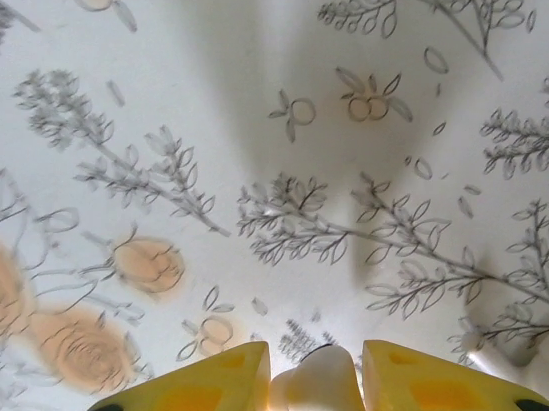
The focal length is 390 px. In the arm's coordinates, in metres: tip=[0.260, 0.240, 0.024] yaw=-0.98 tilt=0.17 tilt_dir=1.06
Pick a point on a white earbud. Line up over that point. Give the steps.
White earbud: pixel (319, 383)
Going straight down, the gripper lands at: (316, 359)
Gap right in the picture ≈ 0.001 m
Gap up in the picture ≈ -0.003 m
Picture right, in the arm's axes = (cos(yaw), sin(yaw)) = (cos(-0.98), sin(-0.98)) = (0.557, -0.830)
Picture up, in the arm's axes = (-sin(yaw), cos(yaw)) = (0.830, 0.557)
Move = gap right × picture right + gap up × picture up = 0.001 × (0.557, -0.830) + (-0.003) × (0.830, 0.557) = (-0.002, -0.003) m
Target = tip + move = (0.260, 0.240) + (-0.002, -0.003) = (0.258, 0.237) m
Length of the move = √((-0.002)² + (-0.003)²) = 0.004 m
Lined up before moving (within 0.02 m)? 0.004 < 0.02, so yes
